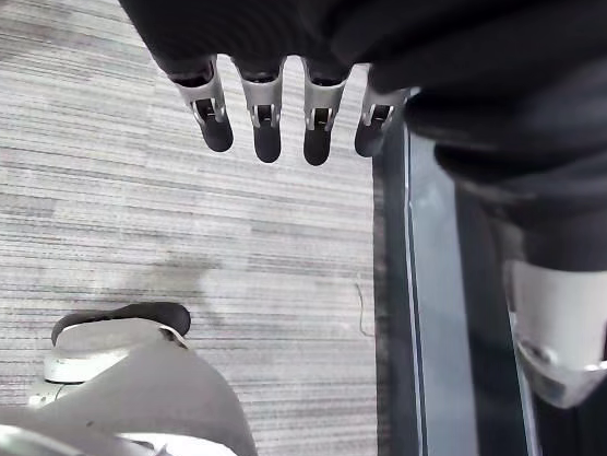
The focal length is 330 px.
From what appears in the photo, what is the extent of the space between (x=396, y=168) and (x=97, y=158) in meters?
0.525

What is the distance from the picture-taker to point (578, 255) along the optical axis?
0.066 m

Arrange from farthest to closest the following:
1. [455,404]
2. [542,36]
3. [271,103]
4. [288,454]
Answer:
[288,454] → [455,404] → [271,103] → [542,36]

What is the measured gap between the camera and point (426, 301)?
0.529 meters

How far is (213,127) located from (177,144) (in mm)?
506

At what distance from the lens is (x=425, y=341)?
1.672 feet

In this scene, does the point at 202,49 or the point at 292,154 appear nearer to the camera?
the point at 202,49

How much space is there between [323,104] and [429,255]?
46.6 cm

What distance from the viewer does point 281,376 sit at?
562mm

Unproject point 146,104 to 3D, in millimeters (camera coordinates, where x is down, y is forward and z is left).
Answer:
(-222, 607, 281)

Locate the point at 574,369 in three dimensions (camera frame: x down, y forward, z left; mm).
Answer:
(36, 84, -69)

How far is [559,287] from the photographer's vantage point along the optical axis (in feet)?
0.238

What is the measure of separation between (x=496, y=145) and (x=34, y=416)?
176mm

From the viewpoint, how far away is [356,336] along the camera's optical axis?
24.24 inches

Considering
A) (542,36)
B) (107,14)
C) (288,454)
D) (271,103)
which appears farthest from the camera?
(107,14)

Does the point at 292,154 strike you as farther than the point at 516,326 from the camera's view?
Yes

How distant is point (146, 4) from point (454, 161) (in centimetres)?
7.5

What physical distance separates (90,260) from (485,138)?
0.596 meters

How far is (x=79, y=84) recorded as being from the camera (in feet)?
1.905

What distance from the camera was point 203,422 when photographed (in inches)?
5.97

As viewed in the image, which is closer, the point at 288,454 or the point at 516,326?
the point at 516,326

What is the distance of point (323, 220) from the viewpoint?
0.653 metres

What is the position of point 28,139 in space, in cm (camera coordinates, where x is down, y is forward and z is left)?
(-14.2, 54.0, 44.0)
